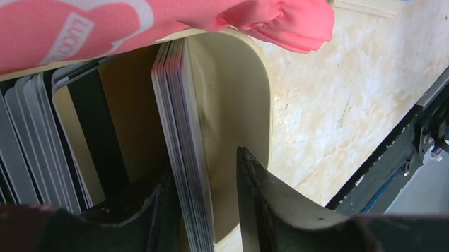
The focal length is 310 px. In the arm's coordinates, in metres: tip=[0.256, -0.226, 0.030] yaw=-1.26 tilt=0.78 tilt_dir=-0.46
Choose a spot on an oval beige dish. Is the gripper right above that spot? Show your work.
Oval beige dish: at (237, 86)
Where the gripper would land: (183, 136)
Error right in the picture ≈ 0.012 m
Error up in the picture ≈ 0.034 m
Picture right, in the arm's axes = (cos(yaw), sin(yaw)) = (cos(-1.26), sin(-1.26)) = (0.306, -0.952)
Picture up, in the arm's axes = (-sin(yaw), cos(yaw)) = (0.952, 0.306)
Move = error right * picture right + error up * picture up = 0.012 * (0.306, -0.952) + 0.034 * (0.952, 0.306) = (0.036, -0.001) m
Goal = tip + move = (0.256, -0.226) + (0.036, -0.001) = (0.292, -0.227) m
Distance to move = sqrt(0.036^2 + (-0.001)^2) = 0.036 m
Lined up (within 0.02 m)? 0.036 >= 0.02, so no
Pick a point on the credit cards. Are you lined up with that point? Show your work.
Credit cards: at (183, 128)
Where the gripper would land: (183, 136)
Error right in the picture ≈ -0.029 m
Error up in the picture ≈ 0.029 m
Picture right, in the arm's axes = (cos(yaw), sin(yaw)) = (cos(-1.26), sin(-1.26)) = (0.306, -0.952)
Picture up, in the arm's axes = (-sin(yaw), cos(yaw)) = (0.952, 0.306)
Move = error right * picture right + error up * picture up = -0.029 * (0.306, -0.952) + 0.029 * (0.952, 0.306) = (0.019, 0.036) m
Goal = tip + move = (0.256, -0.226) + (0.019, 0.036) = (0.275, -0.190) m
Distance to move = sqrt(0.019^2 + 0.036^2) = 0.041 m
Lined up (within 0.02 m)? 0.041 >= 0.02, so no
